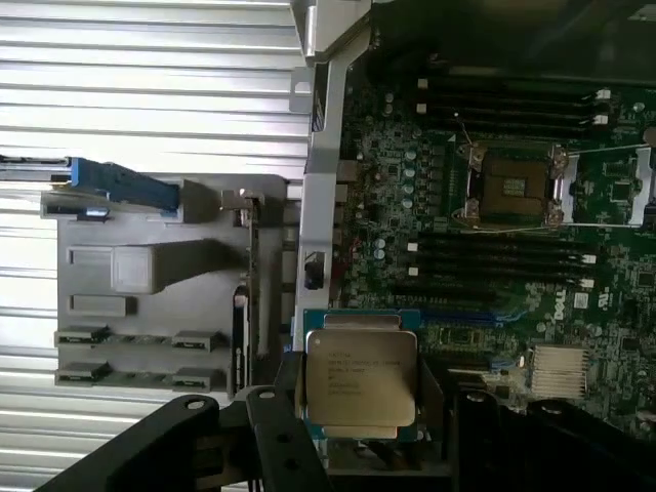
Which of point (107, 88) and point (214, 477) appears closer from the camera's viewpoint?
point (214, 477)

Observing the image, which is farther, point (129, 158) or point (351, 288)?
point (129, 158)

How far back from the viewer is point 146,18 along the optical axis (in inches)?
14.80

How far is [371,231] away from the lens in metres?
0.357

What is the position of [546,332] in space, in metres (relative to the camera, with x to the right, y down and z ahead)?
(0.195, 0.073, 0.355)

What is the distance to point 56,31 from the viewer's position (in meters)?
0.381

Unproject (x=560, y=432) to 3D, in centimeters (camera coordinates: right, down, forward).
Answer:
(5.1, 4.0, 8.7)

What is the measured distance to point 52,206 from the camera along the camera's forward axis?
0.347 meters

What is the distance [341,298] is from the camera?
0.360 meters

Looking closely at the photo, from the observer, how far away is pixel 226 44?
0.372 metres

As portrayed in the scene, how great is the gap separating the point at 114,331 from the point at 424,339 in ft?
0.962

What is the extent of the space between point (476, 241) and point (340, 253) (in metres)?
0.119

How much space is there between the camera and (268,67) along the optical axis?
0.371 metres

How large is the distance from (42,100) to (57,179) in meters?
0.223

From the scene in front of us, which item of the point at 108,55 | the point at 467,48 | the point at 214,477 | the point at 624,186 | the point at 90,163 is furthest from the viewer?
the point at 108,55

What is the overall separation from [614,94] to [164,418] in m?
0.417

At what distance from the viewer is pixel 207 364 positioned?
377 mm

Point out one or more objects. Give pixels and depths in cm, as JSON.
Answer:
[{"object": "cpu", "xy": [361, 380], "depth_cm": 13.7}]
